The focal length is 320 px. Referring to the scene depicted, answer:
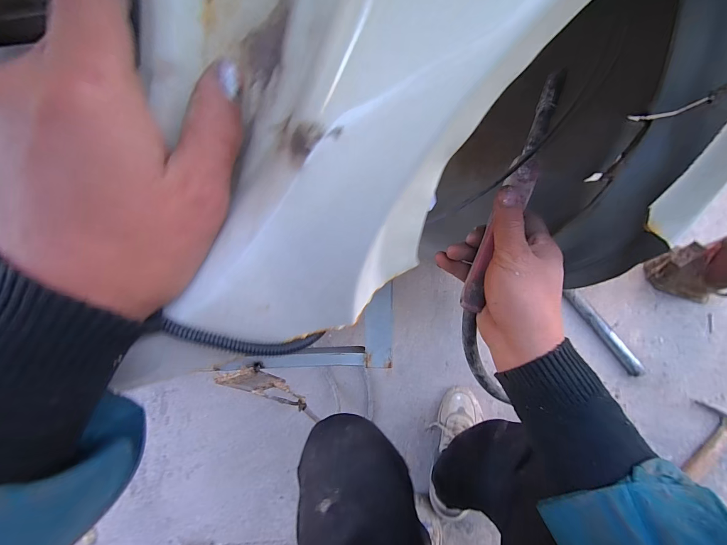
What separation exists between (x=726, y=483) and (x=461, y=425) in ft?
1.862

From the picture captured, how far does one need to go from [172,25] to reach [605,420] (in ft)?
1.227

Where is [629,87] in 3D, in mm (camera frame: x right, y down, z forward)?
(332, -231, 396)

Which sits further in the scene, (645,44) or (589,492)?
(645,44)

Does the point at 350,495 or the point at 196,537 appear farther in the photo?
the point at 196,537

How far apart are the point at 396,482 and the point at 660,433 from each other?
0.681m

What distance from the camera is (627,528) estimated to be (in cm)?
22.1

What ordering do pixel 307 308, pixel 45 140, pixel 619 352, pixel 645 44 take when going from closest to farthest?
pixel 45 140
pixel 307 308
pixel 645 44
pixel 619 352

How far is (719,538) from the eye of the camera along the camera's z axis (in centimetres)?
19.3

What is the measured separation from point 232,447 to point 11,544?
827mm

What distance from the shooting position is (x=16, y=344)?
0.403 feet

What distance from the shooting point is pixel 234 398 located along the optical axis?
0.880 m

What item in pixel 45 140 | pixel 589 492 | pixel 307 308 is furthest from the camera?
pixel 589 492

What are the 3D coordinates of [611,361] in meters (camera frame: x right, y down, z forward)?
(0.608, 0.219, 0.779)

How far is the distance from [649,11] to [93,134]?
55.7 cm

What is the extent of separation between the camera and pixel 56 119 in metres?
0.108

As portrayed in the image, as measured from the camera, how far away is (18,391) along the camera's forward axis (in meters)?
0.126

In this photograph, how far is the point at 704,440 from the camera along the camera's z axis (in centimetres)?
70.2

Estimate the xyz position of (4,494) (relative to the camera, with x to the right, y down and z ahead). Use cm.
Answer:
(-14.8, 9.1, 13.1)

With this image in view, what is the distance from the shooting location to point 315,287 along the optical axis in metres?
0.160

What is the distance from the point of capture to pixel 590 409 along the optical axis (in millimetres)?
248

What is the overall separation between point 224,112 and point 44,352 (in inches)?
4.92
